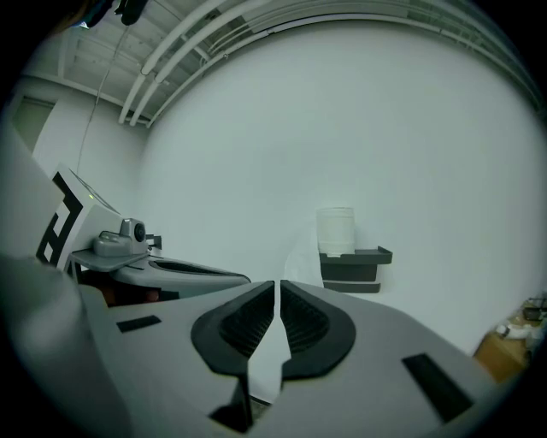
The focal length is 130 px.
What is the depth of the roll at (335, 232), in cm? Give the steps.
True span ≈ 10.1 cm
Edges: (335, 207), (335, 257)
Span in the image = 257 - 207 = 50 px
Depth = focal length * true span / span in the image = 130 * 10.1 / 50 = 26.3 cm
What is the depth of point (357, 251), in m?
0.253
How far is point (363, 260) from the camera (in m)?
0.215
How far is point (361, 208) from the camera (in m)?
0.305
